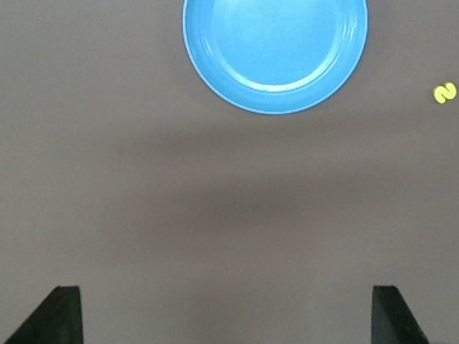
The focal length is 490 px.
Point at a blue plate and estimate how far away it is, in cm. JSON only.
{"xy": [276, 15], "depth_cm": 54.2}
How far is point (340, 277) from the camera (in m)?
0.614
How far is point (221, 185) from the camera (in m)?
0.589
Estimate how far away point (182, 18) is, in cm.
54.8
